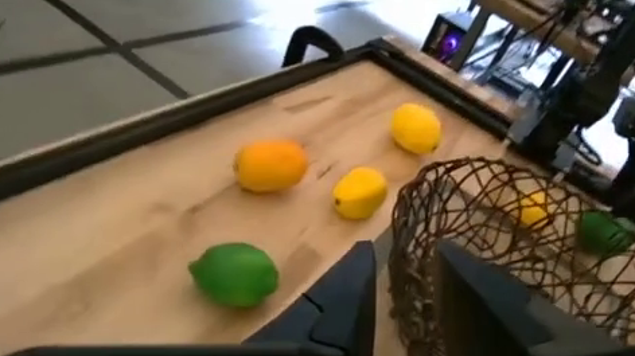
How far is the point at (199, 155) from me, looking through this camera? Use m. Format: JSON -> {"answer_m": 0.50}
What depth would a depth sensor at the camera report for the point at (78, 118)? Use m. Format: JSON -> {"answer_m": 1.77}
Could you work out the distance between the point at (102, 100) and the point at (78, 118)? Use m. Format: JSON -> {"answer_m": 0.16}
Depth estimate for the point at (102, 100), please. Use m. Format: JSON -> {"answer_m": 1.90}
